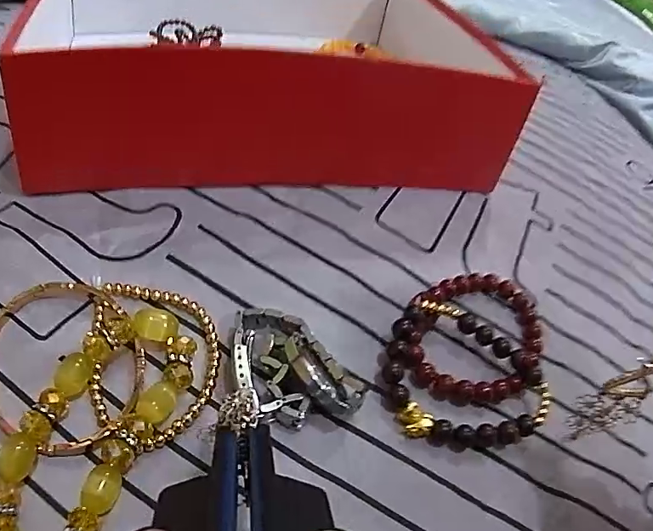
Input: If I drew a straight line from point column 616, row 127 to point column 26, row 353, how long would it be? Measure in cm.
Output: 45.8 centimetres.
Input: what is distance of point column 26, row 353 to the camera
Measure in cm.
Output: 14.7 centimetres.
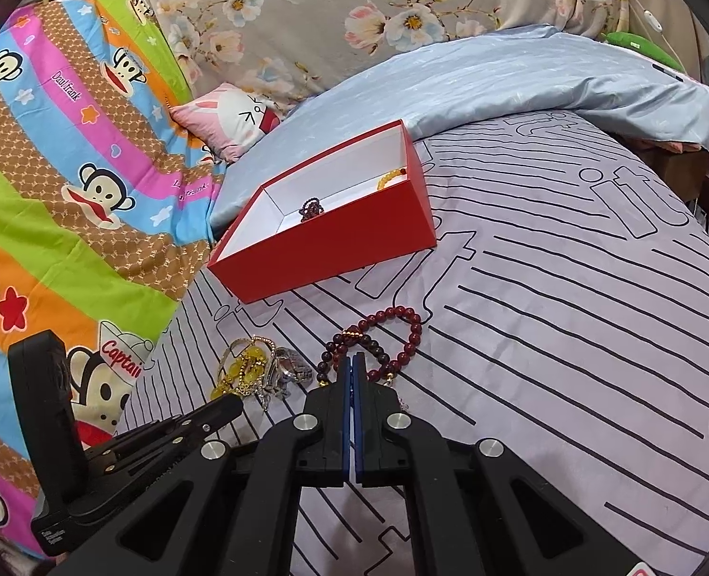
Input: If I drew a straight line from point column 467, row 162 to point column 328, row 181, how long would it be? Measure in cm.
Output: 19.4 centimetres.
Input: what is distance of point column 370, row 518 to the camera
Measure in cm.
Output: 12.8 centimetres.
